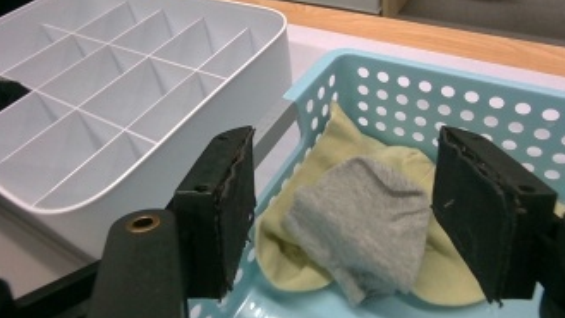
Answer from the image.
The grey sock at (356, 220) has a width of 8.1 cm.
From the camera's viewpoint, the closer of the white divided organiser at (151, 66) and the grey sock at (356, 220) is the grey sock.
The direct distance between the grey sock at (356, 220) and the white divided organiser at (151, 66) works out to 25.2 cm.
